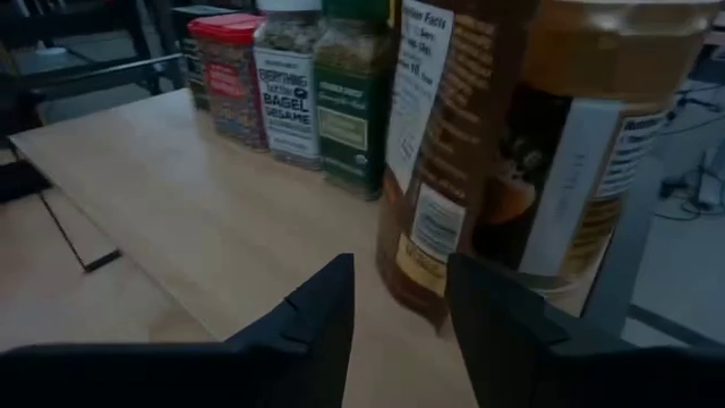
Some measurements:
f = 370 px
**Can you tell how far the point at (50,333) is from the camera, in cm?**
31.0 centimeters

**Can you tell how far the point at (222,158) is from the camera, in cm?**
25.5 centimeters

**Can you tell how far the point at (112,162) is from the camera, in cm?**
25.3 centimeters

**Can you tell how far the point at (423,332) is from the camera, in cm?**
14.1 centimeters

**Can you tell how far the point at (100,119) is from the camera, in cm?**
31.8 centimeters

